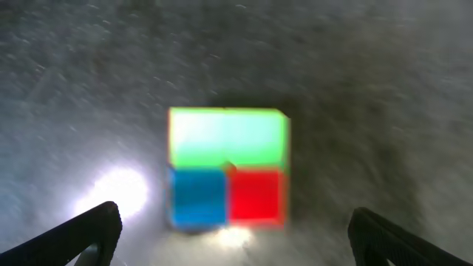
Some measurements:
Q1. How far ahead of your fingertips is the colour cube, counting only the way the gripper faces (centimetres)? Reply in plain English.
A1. Roughly 1.7 cm ahead of the tips.

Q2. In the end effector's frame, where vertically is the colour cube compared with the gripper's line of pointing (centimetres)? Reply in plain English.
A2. 2.1 cm up in the tool frame.

